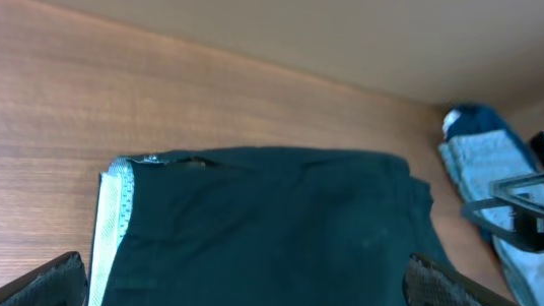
Approach-axis distance from fingertips to the black fabric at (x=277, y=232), please.
248 millimetres
Does the black fabric lie left or right of the jaws?
Right
